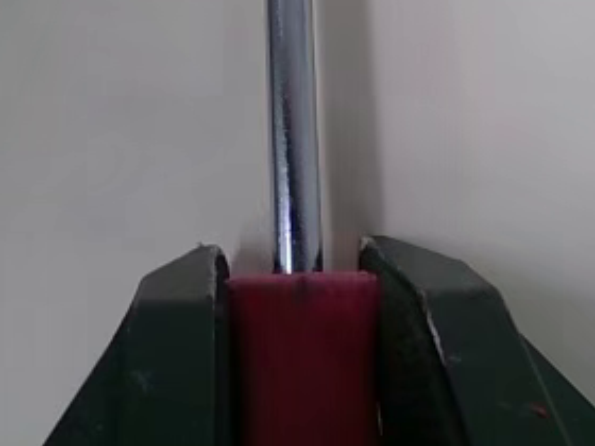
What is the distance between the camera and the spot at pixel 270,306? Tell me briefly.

8.9cm.

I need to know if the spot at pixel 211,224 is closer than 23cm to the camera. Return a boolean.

True

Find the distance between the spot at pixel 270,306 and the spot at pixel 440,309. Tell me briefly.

Approximately 2.0cm.

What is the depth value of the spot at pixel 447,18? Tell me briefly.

Close to 10.3cm.

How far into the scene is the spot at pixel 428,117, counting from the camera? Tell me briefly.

10.2cm from the camera.

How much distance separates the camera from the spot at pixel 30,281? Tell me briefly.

10.8cm or so.

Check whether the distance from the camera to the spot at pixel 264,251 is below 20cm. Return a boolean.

True

